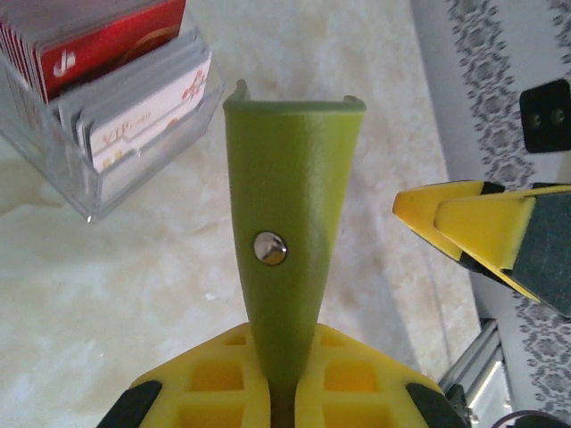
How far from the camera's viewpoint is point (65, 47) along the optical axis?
13.4cm

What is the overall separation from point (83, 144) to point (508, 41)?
0.669 m

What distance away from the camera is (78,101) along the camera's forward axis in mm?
145

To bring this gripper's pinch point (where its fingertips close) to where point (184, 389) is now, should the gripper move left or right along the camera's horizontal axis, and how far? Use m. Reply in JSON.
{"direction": "left", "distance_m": 0.018}

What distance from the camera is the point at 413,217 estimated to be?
23.7 cm

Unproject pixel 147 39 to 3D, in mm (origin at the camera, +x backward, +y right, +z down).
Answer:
(-172, -65, -88)

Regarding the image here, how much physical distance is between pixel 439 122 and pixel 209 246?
575 millimetres

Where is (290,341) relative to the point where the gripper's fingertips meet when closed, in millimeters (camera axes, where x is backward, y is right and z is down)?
(32, 1, -12)

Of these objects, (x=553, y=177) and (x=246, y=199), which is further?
(x=553, y=177)

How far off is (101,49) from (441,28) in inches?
26.24

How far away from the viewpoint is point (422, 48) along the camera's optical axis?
658 mm

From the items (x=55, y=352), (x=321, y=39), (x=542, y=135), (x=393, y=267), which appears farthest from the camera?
(x=393, y=267)

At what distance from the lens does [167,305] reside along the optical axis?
214mm

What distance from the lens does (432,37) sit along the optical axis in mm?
645

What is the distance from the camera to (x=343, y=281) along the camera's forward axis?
33.9 centimetres

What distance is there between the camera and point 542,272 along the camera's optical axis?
148 mm

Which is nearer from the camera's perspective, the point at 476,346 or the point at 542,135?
the point at 542,135

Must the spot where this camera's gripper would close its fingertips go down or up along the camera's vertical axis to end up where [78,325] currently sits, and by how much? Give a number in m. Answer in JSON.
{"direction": "down", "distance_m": 0.022}

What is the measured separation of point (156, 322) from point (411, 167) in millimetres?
404

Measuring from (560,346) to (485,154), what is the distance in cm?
33.6

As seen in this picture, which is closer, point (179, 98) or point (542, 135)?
point (179, 98)

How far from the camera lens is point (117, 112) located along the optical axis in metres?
0.154

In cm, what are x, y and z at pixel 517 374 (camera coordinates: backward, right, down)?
(-61.2, 41.9, 27.7)

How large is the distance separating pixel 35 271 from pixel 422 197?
229 mm

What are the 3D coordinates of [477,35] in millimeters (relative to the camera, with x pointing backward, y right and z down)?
(-594, 340, -312)

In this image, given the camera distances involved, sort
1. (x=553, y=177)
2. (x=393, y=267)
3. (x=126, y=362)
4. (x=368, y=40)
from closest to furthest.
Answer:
(x=126, y=362) → (x=393, y=267) → (x=368, y=40) → (x=553, y=177)

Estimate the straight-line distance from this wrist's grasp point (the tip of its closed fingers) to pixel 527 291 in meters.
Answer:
0.122
